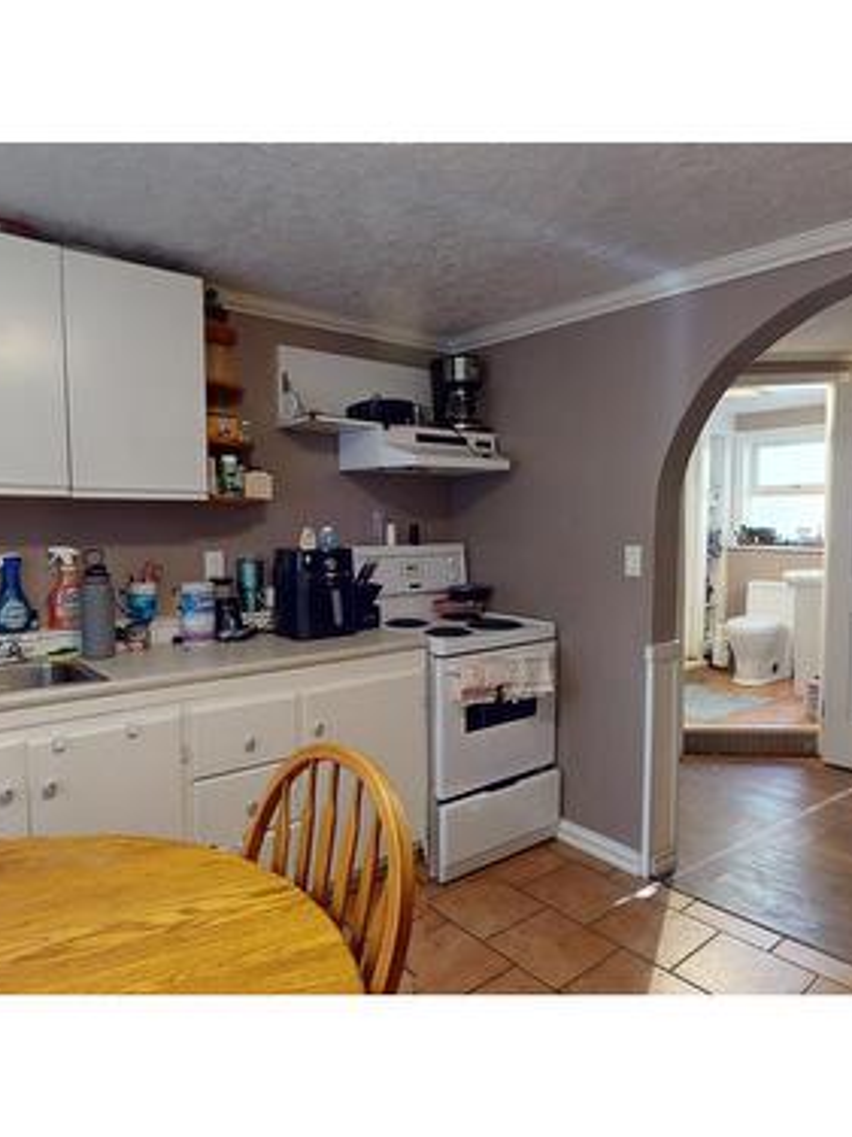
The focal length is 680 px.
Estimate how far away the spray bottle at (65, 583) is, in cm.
211.7
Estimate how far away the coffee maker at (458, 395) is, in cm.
279.7
